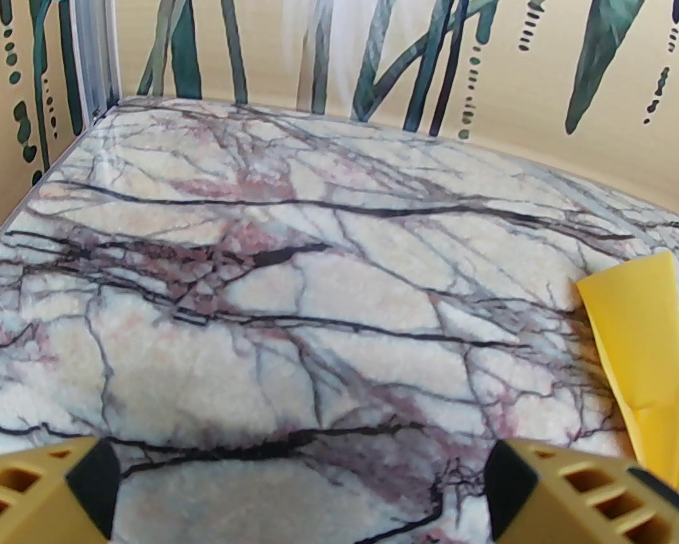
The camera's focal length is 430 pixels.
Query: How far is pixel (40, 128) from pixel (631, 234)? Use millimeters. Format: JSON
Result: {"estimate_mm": 599}
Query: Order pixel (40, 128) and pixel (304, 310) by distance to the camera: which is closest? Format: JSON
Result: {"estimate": "pixel (304, 310)"}
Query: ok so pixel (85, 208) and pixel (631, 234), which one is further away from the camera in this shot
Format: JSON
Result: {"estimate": "pixel (631, 234)"}
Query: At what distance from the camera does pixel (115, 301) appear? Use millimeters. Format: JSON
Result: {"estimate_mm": 214}
